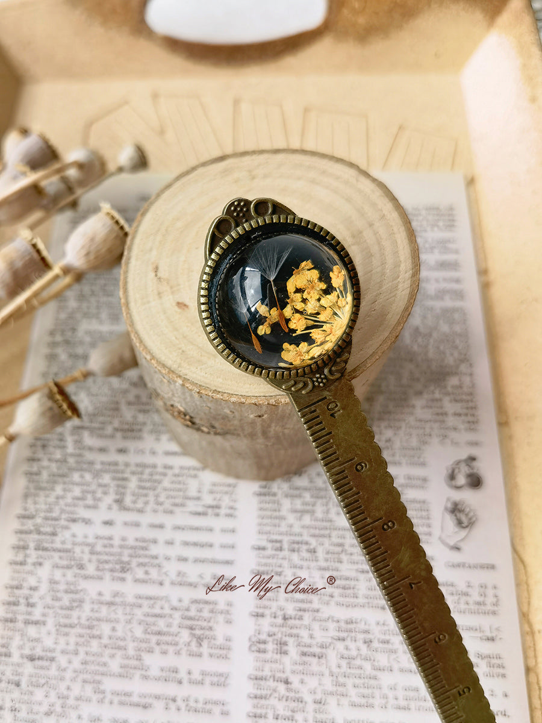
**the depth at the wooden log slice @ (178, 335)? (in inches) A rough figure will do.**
That's 5in.

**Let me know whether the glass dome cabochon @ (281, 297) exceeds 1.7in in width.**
no

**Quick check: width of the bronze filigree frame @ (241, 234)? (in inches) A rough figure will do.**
1in or so.

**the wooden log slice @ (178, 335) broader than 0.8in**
yes

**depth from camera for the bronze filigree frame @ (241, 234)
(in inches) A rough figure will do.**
Close to 4in.

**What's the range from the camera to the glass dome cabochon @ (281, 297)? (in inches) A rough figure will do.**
Estimated at 4in.

